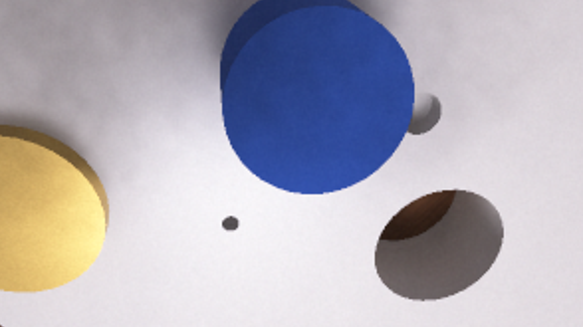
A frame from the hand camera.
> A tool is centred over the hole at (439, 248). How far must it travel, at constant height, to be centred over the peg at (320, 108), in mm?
79
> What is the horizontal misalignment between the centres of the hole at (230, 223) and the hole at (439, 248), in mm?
72
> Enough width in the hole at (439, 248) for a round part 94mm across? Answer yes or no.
no
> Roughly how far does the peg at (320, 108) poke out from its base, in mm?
28
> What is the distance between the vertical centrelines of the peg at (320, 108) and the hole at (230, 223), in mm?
51
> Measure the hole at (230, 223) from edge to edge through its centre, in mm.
6
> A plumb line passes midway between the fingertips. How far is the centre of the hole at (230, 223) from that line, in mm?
17
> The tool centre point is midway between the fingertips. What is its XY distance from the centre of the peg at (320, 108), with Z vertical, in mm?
63
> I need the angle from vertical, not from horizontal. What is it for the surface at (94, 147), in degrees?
90
